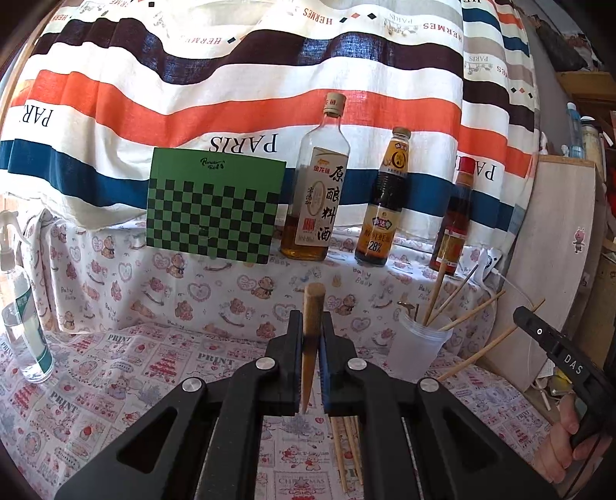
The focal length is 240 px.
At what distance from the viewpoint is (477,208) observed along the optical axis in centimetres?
39.0

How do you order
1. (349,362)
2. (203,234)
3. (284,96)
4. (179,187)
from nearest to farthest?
(349,362)
(179,187)
(203,234)
(284,96)

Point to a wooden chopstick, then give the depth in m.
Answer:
[311,346], 0.105 m

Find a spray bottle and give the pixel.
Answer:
[23,308]

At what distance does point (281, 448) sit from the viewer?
0.185 meters

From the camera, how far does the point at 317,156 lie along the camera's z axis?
0.969 ft

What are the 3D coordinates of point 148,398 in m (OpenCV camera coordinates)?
(-0.183, 0.163, 0.191)

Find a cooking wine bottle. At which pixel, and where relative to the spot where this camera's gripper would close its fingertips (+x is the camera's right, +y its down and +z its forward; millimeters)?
[318,192], offset (16, -122, 184)

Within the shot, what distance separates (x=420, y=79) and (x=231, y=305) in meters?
0.493

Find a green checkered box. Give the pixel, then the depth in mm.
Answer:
(214, 212), 267 mm

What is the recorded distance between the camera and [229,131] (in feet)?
1.132

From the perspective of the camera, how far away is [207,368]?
27.5 centimetres

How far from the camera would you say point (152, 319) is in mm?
316

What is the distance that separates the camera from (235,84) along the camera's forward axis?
0.271 m

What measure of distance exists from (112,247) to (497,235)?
0.774 meters

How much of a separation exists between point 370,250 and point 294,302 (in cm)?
15.1

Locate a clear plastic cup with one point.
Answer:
[418,344]

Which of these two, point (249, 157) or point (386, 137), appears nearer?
point (249, 157)

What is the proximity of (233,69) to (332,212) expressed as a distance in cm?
26.7

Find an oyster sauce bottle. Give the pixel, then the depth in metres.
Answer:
(383, 208), 0.362 metres

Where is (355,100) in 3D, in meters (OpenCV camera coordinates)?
(0.079, -0.255, 0.318)

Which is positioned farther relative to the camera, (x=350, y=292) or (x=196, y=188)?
(x=350, y=292)

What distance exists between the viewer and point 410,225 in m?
0.362
